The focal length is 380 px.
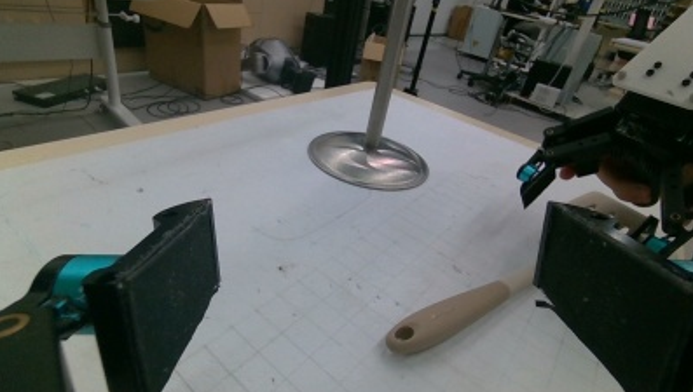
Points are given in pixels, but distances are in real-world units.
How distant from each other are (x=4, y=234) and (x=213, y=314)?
167 mm

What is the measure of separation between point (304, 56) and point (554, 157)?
283.0cm

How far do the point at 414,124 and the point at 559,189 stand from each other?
0.753 feet

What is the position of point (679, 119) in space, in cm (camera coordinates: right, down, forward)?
(22.8, -5.2, 26.3)

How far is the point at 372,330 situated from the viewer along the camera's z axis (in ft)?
0.813

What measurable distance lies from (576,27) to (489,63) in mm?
711

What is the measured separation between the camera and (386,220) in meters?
0.364

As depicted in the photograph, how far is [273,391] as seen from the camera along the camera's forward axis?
19.9 cm

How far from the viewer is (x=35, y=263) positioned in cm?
24.1

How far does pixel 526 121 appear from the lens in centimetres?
284.3

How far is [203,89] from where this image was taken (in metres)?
2.087

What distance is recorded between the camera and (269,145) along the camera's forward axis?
455 mm

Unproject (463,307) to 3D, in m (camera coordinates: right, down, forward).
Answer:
(0.081, 0.077, 0.262)

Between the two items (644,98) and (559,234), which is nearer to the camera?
(559,234)

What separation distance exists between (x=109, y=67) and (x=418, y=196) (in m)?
1.766

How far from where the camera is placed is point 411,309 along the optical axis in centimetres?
27.1

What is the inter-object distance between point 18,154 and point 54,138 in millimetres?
1503

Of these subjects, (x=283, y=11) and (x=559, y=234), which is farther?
(x=283, y=11)

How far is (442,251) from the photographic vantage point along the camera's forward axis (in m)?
0.337

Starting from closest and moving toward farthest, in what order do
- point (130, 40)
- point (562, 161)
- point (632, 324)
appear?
1. point (632, 324)
2. point (562, 161)
3. point (130, 40)

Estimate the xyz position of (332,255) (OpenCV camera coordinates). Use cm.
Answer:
(-1.1, 4.8, 30.5)

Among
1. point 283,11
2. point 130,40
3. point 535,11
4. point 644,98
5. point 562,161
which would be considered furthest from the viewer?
point 535,11

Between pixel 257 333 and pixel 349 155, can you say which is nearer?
pixel 257 333
